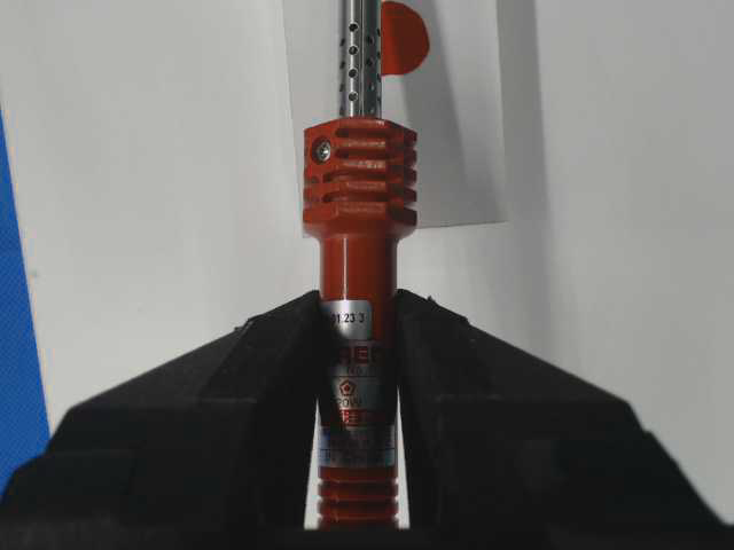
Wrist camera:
**Pixel (156,265) from pixel (47,95), distance? Answer in cm.**
Roughly 5.8 cm.

**quick check: the soldering iron or pixel (162,157) closer to cam? Write unknown for anything that's not in the picture.**
The soldering iron.

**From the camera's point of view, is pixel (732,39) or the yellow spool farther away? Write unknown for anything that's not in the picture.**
unknown

**Tell me the distance from the viewpoint to pixel (707,112). Answer in cm.**
Roughly 21.2 cm.

